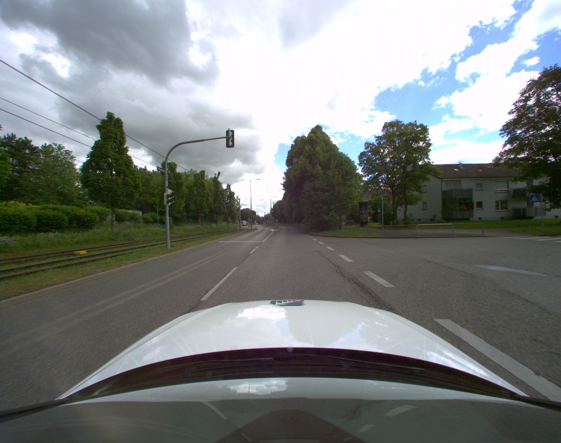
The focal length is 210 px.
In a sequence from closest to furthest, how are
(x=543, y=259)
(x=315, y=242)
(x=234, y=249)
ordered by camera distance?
(x=543, y=259) < (x=234, y=249) < (x=315, y=242)

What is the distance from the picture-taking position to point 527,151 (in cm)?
2161

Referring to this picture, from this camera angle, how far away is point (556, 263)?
21.8 feet

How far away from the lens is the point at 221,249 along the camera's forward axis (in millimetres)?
12073

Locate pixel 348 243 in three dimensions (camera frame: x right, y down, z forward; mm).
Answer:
(4246, 1512, 14015)

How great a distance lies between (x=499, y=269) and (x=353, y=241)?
29.1 ft

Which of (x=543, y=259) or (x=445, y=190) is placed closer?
(x=543, y=259)

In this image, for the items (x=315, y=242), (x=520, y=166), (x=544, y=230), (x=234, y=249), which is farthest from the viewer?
(x=520, y=166)

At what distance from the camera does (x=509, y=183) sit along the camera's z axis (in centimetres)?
2928

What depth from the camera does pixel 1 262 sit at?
9.79 m

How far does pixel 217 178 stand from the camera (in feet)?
162

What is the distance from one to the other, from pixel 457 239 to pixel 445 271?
11.2 meters

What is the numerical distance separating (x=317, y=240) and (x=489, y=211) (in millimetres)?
29013

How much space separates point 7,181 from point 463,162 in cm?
4791

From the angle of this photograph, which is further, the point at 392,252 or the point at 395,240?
the point at 395,240

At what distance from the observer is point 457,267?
6.48 meters

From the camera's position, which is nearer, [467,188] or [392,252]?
[392,252]

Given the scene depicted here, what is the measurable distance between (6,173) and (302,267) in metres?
16.0

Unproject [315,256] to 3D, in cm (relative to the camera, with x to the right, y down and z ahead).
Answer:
(132, 153, 911)

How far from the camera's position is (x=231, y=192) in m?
59.0

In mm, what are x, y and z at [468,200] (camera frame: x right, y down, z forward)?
(24236, -2575, 27704)

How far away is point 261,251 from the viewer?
35.8 ft

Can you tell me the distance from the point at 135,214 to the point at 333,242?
102ft
